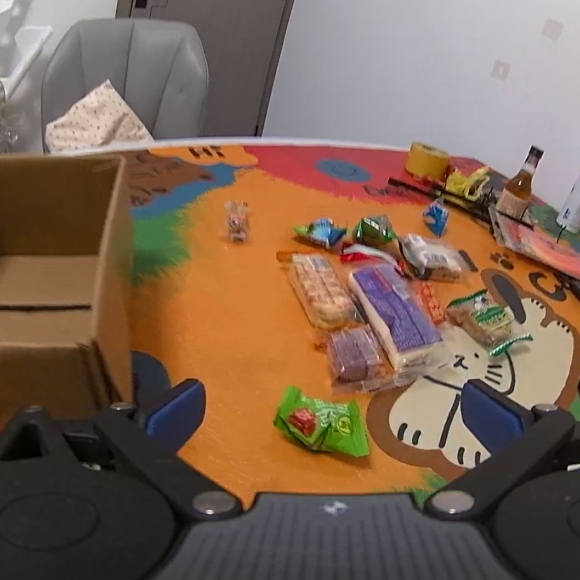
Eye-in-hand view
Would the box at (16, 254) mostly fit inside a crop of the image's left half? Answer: Yes
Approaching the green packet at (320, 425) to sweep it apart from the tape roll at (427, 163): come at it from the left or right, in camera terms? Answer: Right
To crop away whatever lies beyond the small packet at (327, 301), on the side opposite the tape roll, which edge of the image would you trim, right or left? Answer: Left
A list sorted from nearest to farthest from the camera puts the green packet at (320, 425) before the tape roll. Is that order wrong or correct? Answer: Correct
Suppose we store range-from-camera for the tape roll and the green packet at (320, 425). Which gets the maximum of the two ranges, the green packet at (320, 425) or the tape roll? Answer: The tape roll
